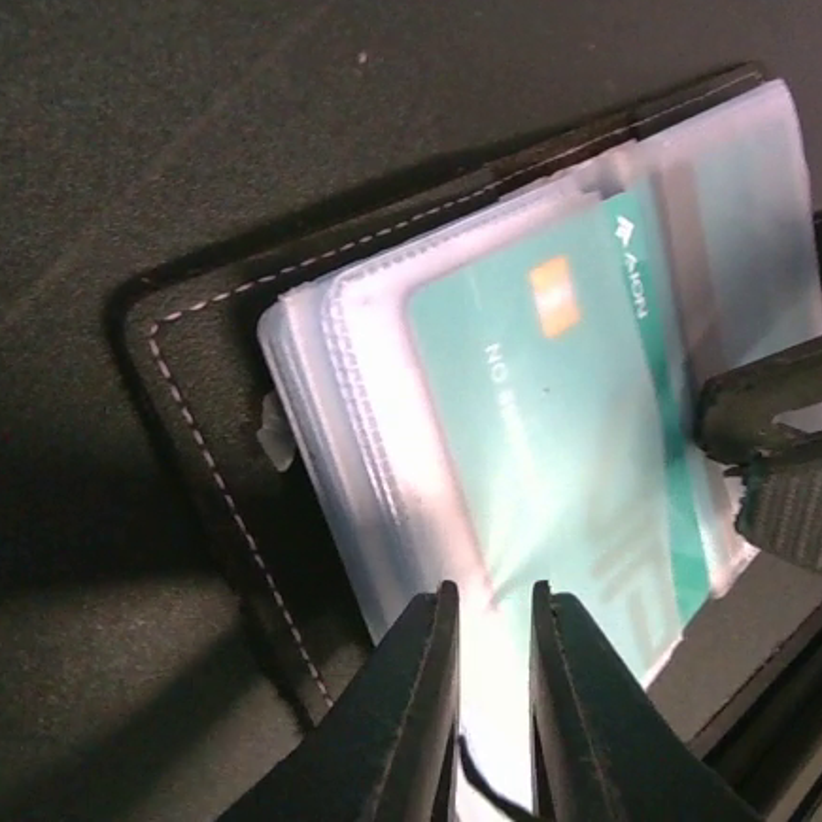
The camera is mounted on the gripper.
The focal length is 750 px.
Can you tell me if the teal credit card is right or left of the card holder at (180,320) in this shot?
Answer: Right
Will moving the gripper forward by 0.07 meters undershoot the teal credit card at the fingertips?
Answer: No
